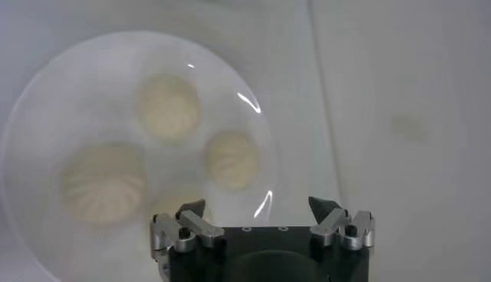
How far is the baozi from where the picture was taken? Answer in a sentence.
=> Seen from the camera, the baozi lies at a depth of 32.7 centimeters.
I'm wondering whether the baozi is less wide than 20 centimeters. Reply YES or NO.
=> YES.
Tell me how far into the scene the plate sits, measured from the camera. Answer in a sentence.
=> The plate sits 23.9 centimeters from the camera.
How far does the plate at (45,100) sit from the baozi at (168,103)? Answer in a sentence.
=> The distance from the baozi to the plate is 12.7 centimeters.
